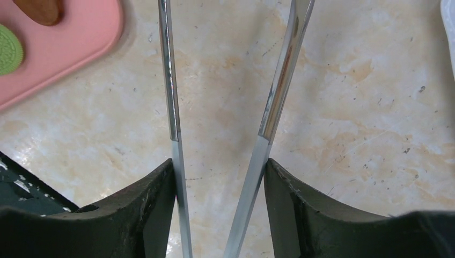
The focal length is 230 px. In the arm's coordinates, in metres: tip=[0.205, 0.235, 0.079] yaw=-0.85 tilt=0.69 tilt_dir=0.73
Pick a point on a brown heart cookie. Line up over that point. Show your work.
Brown heart cookie: pixel (43, 11)
Where the gripper would land: (223, 139)
Error right in the image ≈ -0.143 m
Error up in the image ≈ 0.106 m
Image right, in the arm's axes = (cos(yaw), sin(yaw)) = (cos(-0.85), sin(-0.85)) = (0.660, -0.751)
Image up, in the arm's axes = (-sin(yaw), cos(yaw)) = (0.751, 0.660)
Move = error right · image right + error up · image up = -0.143 · (0.660, -0.751) + 0.106 · (0.751, 0.660) = (-0.015, 0.177) m
Goal = tip + move = (0.205, 0.235) + (-0.015, 0.177) = (0.190, 0.412) m
Length of the move = √((-0.015)² + 0.177²) = 0.178 m
Lined up to begin with (within 0.02 m)? 0.178 ≥ 0.02, so no
